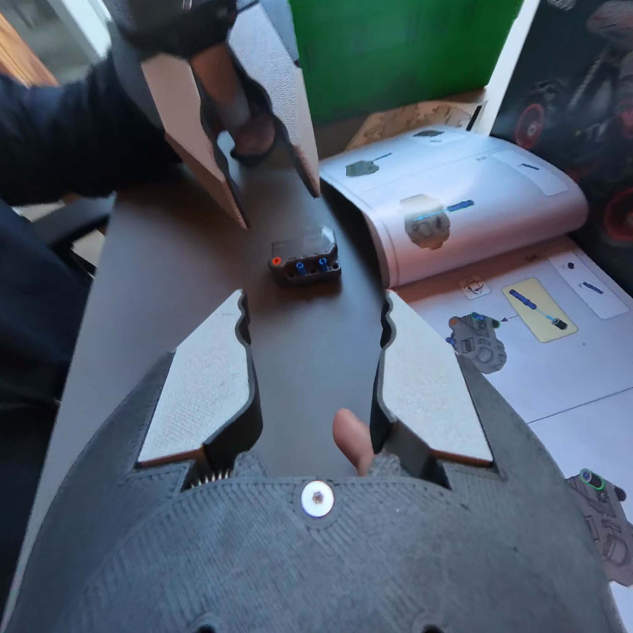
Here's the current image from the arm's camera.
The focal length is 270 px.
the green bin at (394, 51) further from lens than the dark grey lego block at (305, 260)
Yes.

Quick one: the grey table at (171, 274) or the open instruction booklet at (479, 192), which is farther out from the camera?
The grey table.

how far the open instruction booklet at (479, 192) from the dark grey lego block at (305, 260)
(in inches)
4.6 inches.

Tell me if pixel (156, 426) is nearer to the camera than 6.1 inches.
Yes.

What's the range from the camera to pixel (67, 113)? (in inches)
10.3 inches.

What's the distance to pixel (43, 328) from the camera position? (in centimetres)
23.6 centimetres.

